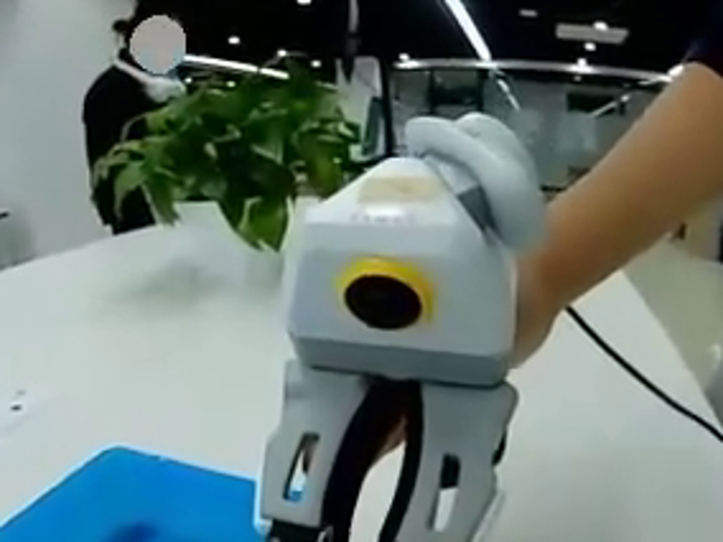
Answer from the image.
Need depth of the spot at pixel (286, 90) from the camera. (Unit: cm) Depth: 78.4 centimeters.
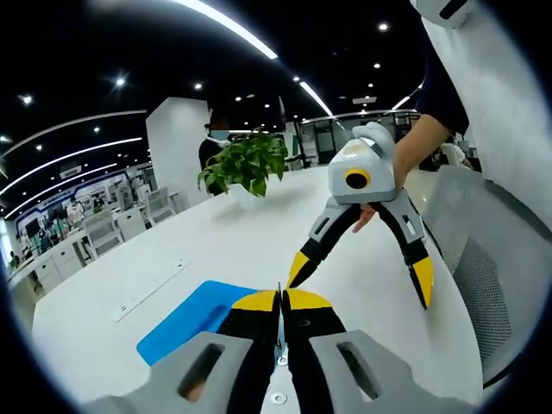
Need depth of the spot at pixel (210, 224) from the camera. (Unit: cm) Depth: 70.2 centimeters.
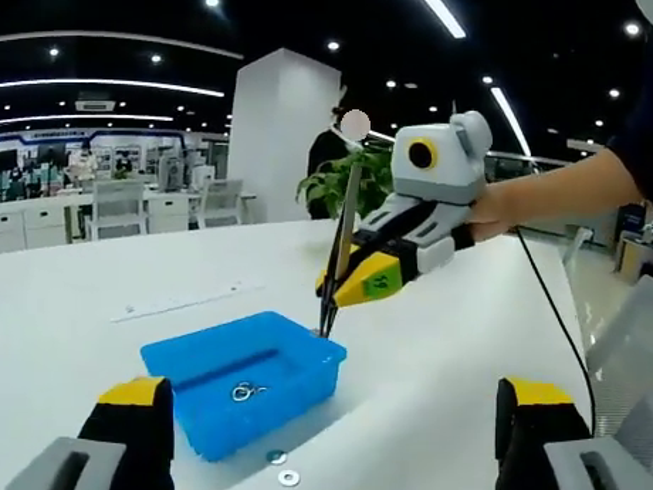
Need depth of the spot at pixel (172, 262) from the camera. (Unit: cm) Depth: 65.1 centimeters.
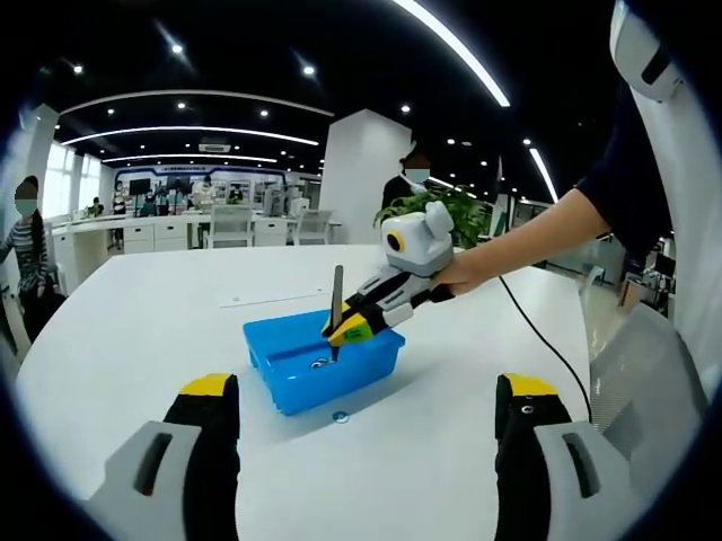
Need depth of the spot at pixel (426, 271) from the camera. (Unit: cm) Depth: 26.2 centimeters.
